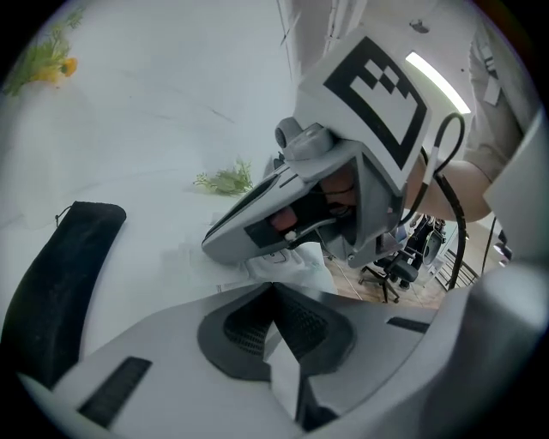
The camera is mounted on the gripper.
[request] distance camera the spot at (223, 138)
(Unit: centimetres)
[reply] 71 cm
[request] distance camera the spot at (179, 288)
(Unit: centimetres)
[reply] 11 cm
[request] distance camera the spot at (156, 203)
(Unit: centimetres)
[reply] 22 cm
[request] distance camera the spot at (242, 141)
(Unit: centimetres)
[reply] 97 cm
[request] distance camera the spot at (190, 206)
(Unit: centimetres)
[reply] 26 cm
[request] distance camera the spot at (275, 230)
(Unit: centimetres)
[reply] 10 cm
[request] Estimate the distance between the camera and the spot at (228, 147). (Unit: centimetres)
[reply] 82 cm
